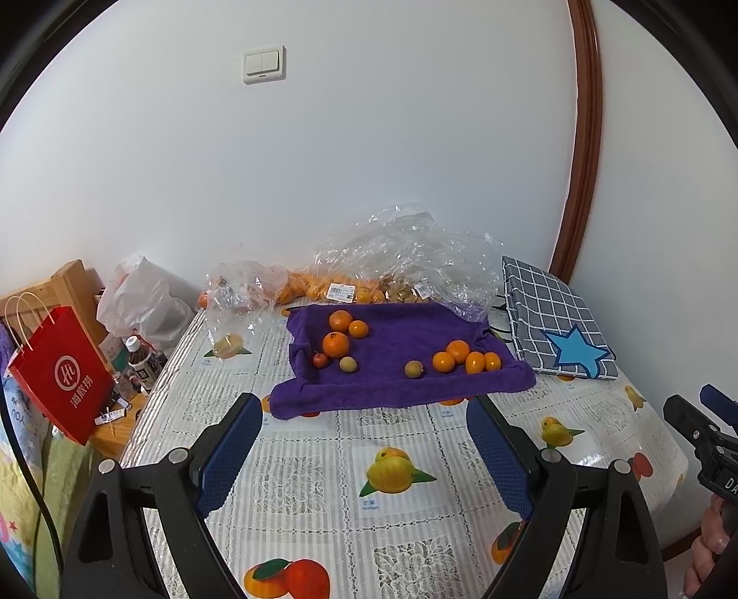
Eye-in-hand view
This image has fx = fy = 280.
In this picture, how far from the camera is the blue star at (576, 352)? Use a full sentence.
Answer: The blue star at (576, 352) is at a depth of 44.2 centimeters.
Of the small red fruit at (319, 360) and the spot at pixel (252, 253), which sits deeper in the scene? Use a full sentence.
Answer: Looking at the small red fruit at (319, 360) and the spot at pixel (252, 253), the one further back is the spot at pixel (252, 253).
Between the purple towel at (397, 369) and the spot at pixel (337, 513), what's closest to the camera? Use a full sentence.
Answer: The purple towel at (397, 369) and the spot at pixel (337, 513) differ in depth, and the closer of them is the spot at pixel (337, 513).
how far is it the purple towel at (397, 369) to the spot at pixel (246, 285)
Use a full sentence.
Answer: The purple towel at (397, 369) and the spot at pixel (246, 285) are 32.8 centimeters apart.
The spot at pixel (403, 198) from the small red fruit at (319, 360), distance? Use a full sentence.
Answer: The 3D distance between the spot at pixel (403, 198) and the small red fruit at (319, 360) comes to 41.3 centimeters.
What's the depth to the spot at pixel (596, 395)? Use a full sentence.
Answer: From where the picture was taken, the spot at pixel (596, 395) is about 37.3 centimeters away.
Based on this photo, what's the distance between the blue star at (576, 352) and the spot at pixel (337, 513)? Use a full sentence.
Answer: A straight line from the blue star at (576, 352) to the spot at pixel (337, 513) would be 50.5 centimeters long.
